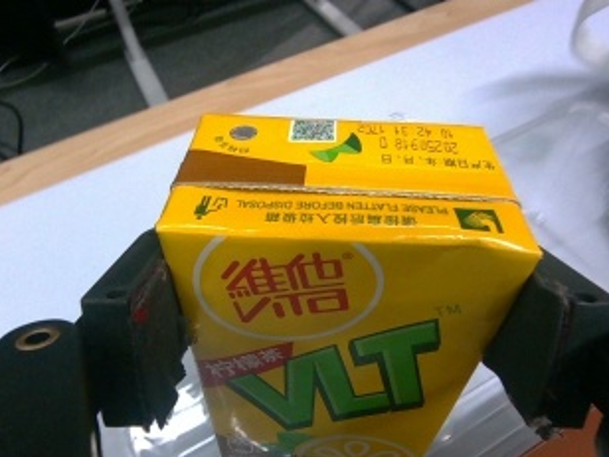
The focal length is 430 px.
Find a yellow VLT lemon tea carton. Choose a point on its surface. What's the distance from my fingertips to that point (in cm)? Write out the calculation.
Where the fingertips would meet: pixel (325, 266), depth ≈ 11.4 cm
Yellow VLT lemon tea carton: pixel (350, 250), depth ≈ 7.7 cm
Forward = object depth − fingertip depth = 7.7 − 11.4 = -3.7 cm
Right of the fingertips ≈ 0.2 cm
Down from the fingertips ≈ -0.5 cm
Distance = √(forward² + right² + down²) = √((-3.7)² + 0.2² + (-0.5)²) = 3.7 cm
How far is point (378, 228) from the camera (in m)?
0.077
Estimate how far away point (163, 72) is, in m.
1.539
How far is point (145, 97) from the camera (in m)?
1.408
